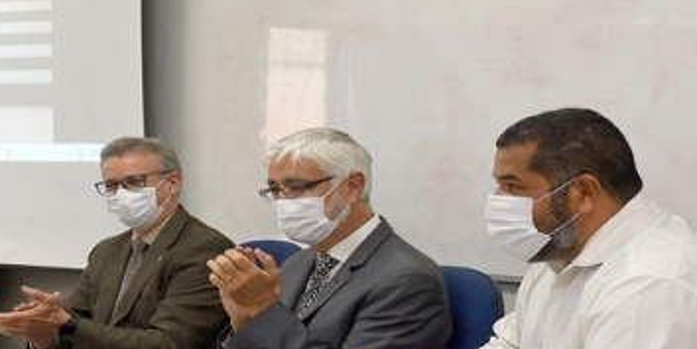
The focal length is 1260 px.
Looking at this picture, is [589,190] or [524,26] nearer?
[589,190]

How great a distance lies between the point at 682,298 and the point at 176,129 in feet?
8.67

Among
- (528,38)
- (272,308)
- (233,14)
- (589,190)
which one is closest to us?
(589,190)

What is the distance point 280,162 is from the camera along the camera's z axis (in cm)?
294

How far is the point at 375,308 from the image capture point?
2636 mm

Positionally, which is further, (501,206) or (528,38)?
(528,38)

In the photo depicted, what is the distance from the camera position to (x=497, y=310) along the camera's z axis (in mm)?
2623

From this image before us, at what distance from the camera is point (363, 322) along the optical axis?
2.65 meters

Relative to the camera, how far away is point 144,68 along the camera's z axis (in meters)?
4.33

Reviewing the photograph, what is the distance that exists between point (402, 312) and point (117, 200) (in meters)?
1.09

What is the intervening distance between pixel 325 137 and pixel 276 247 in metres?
0.52

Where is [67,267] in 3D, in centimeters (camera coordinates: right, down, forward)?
(-97, 32, 428)

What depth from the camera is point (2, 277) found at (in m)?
4.81

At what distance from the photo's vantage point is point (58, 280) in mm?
4578

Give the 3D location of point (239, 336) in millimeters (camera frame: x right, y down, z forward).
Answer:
(-222, 328, 2546)

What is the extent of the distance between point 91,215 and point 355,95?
114 cm

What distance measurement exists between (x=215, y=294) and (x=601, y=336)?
1546 mm

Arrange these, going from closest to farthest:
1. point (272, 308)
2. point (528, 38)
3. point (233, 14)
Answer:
point (272, 308)
point (528, 38)
point (233, 14)

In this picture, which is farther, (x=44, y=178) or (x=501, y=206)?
(x=44, y=178)

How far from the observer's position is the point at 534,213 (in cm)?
212

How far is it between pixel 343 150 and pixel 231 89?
1.19 m

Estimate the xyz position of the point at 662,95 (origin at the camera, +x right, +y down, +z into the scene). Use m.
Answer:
(0.73, -0.18, 2.96)

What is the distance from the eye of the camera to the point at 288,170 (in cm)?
292
